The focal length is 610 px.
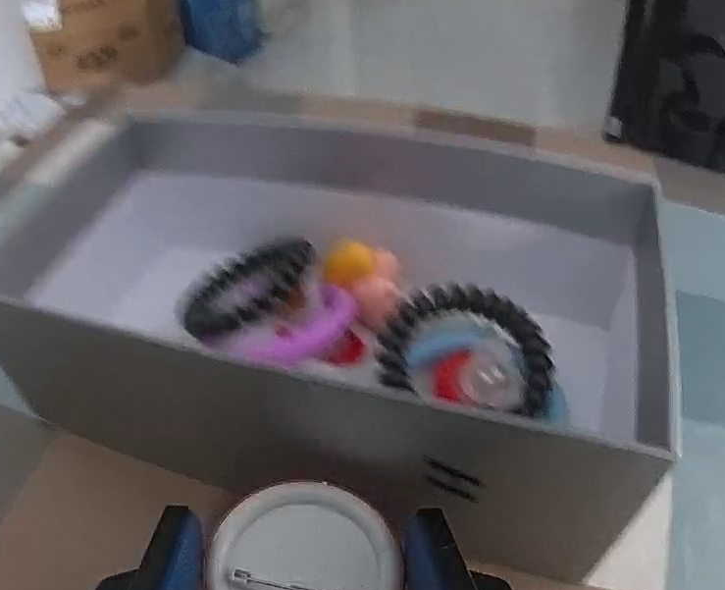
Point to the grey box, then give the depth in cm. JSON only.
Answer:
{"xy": [292, 417], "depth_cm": 12.4}

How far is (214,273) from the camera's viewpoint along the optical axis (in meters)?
0.22

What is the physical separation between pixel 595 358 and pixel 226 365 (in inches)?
5.01

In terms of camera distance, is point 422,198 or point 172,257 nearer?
point 422,198

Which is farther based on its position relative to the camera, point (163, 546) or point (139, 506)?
point (139, 506)

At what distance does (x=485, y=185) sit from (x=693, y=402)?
99 millimetres

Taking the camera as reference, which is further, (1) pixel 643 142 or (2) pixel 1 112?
(2) pixel 1 112

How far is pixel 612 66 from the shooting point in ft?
4.55

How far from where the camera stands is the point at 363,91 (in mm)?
1255

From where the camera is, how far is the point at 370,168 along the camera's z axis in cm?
19.2

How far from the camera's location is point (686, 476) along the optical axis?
0.16 meters

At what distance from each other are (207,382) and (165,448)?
0.05 metres

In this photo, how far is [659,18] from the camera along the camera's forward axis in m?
0.45

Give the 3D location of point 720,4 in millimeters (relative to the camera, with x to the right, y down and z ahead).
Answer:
(259, -215, 344)

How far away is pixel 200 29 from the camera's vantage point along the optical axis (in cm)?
120.2

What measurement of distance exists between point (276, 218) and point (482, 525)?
0.13 m

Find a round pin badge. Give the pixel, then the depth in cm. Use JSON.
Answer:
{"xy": [307, 581], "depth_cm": 10.9}

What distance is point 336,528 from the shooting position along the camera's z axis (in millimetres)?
116

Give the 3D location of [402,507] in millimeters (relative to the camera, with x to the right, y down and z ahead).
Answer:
(10, 50, 137)
